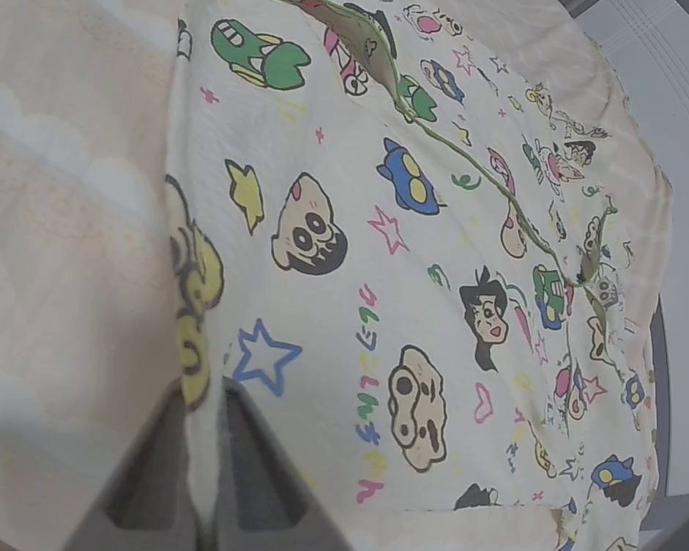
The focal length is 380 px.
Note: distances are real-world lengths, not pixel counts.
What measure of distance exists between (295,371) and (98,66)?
133 mm

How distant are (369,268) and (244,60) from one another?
10.2 cm

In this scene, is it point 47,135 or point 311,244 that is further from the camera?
point 311,244

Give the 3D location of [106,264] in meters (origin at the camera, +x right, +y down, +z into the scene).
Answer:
(-0.070, -0.001, 0.099)

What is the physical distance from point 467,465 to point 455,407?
3.0 centimetres

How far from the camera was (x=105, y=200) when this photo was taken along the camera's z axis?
10.1cm

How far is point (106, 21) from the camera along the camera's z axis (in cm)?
11.0

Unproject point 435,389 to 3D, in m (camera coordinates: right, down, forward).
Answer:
(0.042, 0.051, 0.179)

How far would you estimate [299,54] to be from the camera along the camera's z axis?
0.152m

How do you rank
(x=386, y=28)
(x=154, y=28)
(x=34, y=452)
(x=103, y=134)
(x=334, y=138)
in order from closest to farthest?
(x=34, y=452), (x=103, y=134), (x=154, y=28), (x=334, y=138), (x=386, y=28)

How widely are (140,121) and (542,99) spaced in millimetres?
489

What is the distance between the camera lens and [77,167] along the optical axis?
0.096 m

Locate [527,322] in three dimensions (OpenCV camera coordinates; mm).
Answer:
(129, 36, 276)

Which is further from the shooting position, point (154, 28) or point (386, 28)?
point (386, 28)

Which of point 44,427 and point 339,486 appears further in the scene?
point 339,486

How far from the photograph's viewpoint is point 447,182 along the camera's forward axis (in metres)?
0.238

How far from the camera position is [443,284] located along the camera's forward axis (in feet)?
0.689

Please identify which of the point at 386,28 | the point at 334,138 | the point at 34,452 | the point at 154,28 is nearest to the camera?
the point at 34,452

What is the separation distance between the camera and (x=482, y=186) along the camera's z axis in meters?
0.270

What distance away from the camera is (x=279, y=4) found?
0.161 metres

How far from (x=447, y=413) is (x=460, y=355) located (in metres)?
0.033

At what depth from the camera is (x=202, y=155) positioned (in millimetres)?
106

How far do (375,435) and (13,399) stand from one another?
0.121m
